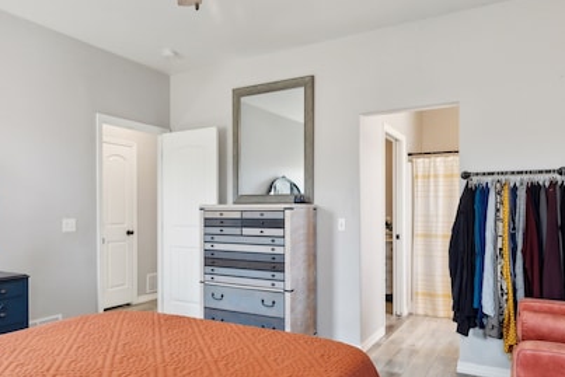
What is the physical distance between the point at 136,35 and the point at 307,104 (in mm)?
1557

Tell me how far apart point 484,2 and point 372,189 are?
1678 millimetres

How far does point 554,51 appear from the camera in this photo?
9.16ft

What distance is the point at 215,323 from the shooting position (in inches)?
74.3

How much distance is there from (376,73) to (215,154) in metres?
1.70

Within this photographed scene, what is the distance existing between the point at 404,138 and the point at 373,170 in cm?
96

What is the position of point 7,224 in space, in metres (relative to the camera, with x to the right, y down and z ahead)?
(-2.07, 0.28, 3.28)

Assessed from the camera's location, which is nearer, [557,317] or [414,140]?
[557,317]

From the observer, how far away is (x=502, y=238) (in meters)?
2.77

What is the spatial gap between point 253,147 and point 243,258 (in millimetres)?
1126

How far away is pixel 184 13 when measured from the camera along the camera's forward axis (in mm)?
3276

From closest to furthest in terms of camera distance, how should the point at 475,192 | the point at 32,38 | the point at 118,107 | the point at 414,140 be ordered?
the point at 475,192, the point at 32,38, the point at 118,107, the point at 414,140

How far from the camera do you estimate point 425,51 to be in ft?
10.7

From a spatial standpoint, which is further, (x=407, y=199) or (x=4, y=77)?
(x=407, y=199)

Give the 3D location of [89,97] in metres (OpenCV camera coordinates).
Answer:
(-1.72, -0.81, 3.90)

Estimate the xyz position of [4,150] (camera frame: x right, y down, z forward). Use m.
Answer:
(-2.08, -0.28, 3.30)

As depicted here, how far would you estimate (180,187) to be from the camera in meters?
4.41

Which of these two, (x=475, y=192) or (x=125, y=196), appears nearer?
(x=475, y=192)

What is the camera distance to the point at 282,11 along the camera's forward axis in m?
3.21

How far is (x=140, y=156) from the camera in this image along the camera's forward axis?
5.51 m

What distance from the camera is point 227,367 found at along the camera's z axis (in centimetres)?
134

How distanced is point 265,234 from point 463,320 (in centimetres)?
159

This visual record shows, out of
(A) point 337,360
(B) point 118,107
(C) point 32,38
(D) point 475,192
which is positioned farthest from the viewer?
(B) point 118,107
